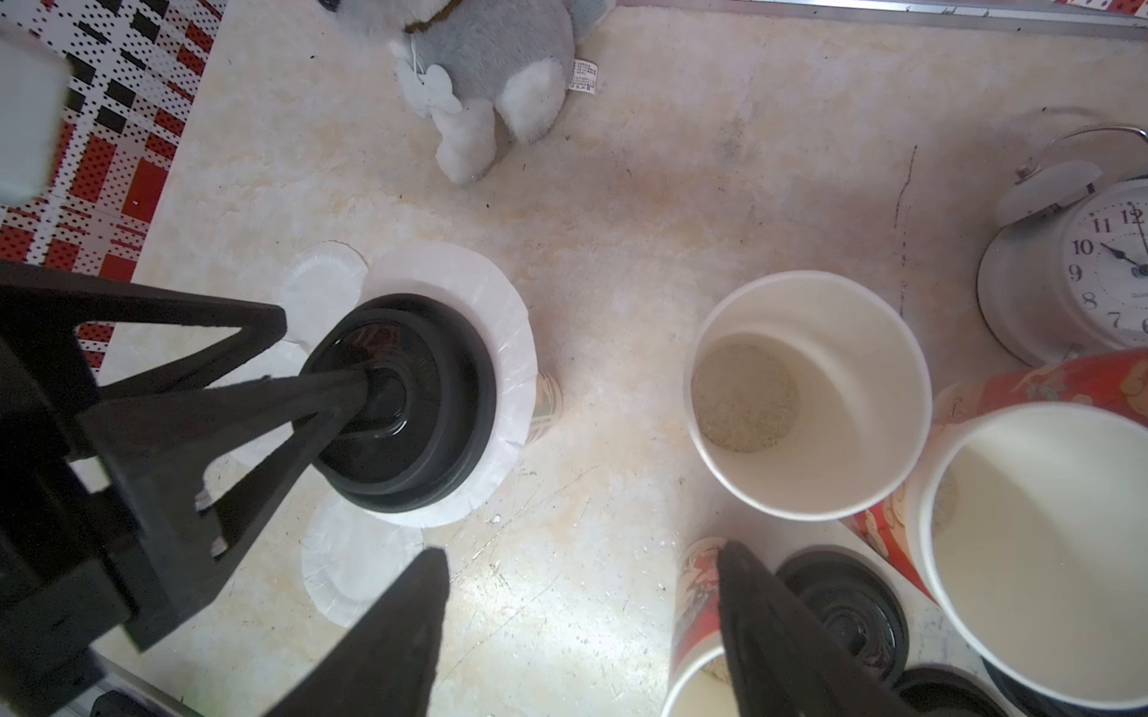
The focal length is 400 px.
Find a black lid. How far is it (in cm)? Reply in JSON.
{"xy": [404, 454], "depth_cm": 16.1}
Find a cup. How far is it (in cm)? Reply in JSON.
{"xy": [870, 392], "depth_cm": 17.4}
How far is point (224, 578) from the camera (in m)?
0.126
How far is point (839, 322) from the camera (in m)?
0.175
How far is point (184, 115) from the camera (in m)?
0.521
